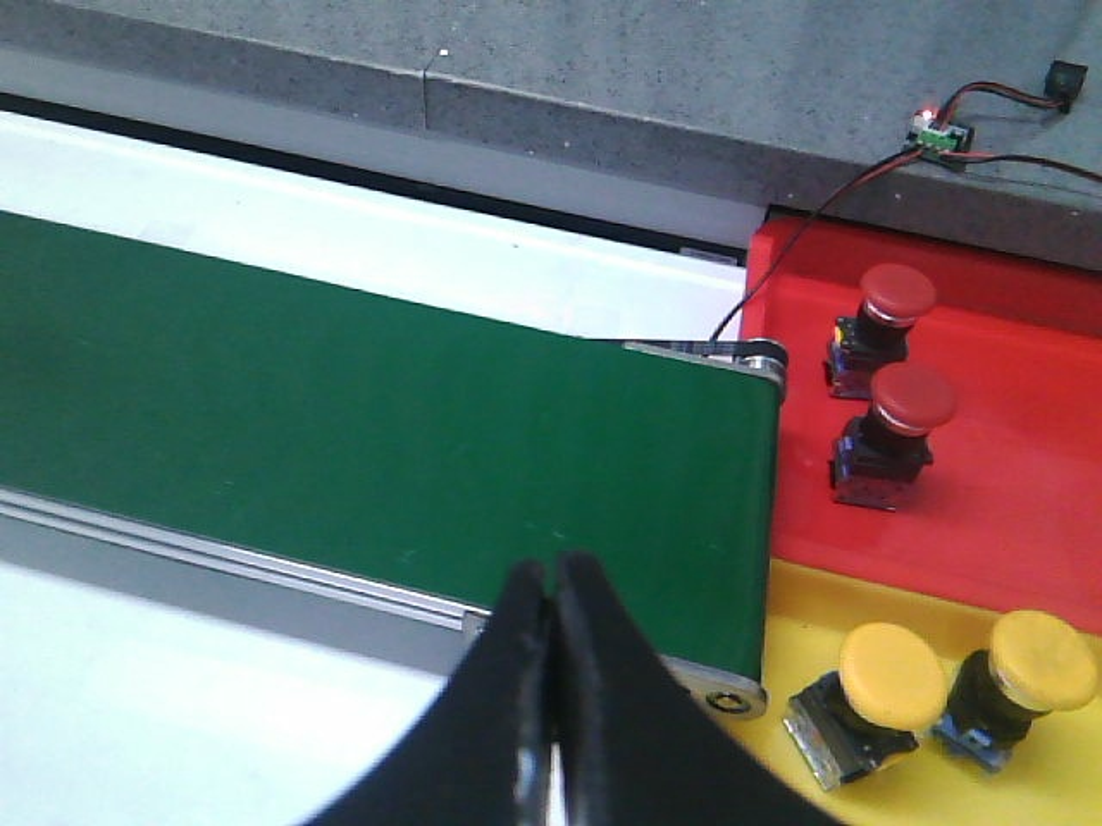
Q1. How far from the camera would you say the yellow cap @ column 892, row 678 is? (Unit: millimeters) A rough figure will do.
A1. 297 mm

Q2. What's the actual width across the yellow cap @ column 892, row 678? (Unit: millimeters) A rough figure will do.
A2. 36 mm

